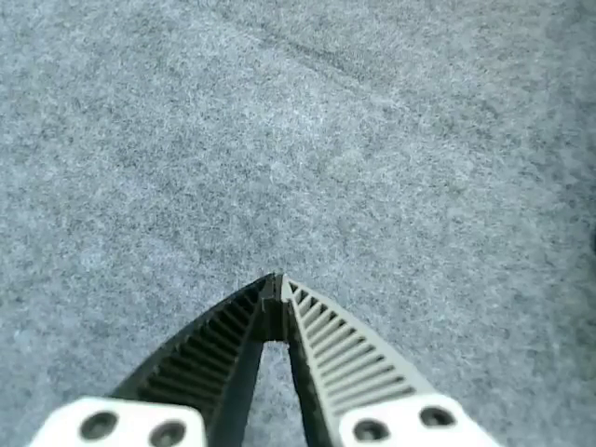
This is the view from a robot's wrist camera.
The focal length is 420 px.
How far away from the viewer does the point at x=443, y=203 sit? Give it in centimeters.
I'd estimate 15.0 cm.
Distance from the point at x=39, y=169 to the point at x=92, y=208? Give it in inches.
Estimated: 1.0 in.
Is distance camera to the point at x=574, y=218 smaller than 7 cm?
No.
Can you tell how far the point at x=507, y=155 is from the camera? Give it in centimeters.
About 15.5 cm from the camera.
